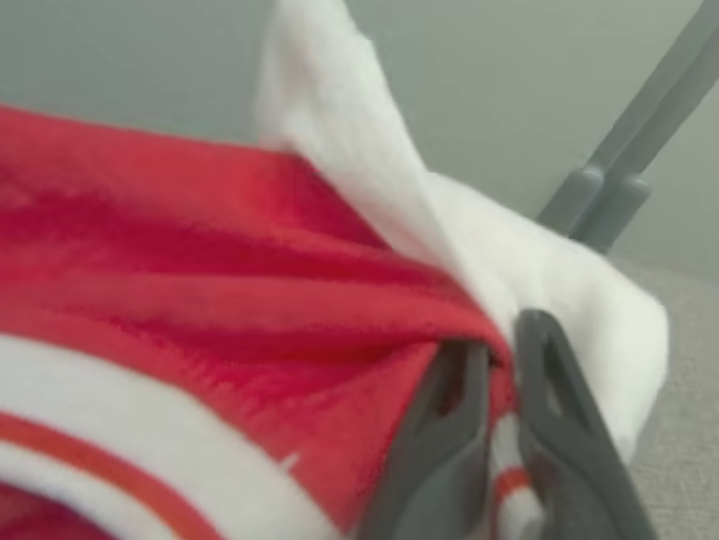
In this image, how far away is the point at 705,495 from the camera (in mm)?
260

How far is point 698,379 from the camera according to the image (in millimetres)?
313

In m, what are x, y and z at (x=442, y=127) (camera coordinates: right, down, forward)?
(0.079, -0.134, 0.635)

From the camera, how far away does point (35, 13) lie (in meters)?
0.558

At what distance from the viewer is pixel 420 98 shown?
61.2cm

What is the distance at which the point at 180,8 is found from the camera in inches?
21.82

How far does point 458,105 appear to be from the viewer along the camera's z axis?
0.616 m

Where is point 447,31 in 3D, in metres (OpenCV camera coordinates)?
(0.075, -0.199, 0.563)

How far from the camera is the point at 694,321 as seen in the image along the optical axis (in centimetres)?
35.5

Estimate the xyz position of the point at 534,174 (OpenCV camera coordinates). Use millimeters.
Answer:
(180, -98, 676)

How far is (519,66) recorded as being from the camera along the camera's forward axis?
1.928ft

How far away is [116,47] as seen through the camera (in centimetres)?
57.8
